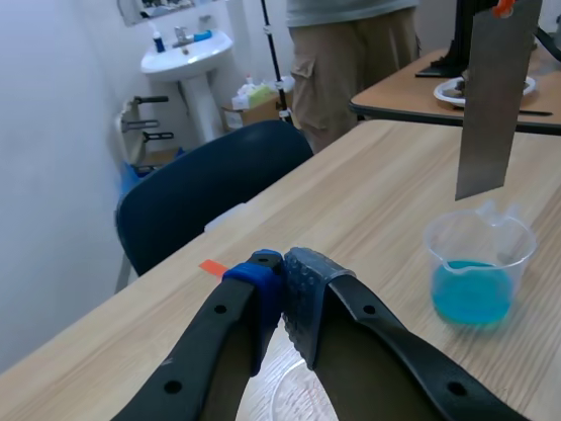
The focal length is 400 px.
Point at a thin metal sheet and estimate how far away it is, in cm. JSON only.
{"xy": [501, 40], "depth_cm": 26.1}
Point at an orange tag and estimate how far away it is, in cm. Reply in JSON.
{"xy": [215, 268], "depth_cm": 58.3}
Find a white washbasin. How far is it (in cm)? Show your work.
Location: (189, 61)
Edges: (142, 69), (231, 46)
Size in pixels = √((231 - 142)² + (69 - 46)²) = 92 px
Real size ≈ 55.8 cm
Distance = focal length · real size / size in pixels = 400 · 55.8 / 92 = 242.6 cm
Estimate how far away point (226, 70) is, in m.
2.58
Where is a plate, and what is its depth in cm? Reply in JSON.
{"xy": [449, 85], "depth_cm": 85.2}
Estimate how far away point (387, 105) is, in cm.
90.6
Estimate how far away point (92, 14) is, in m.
2.17
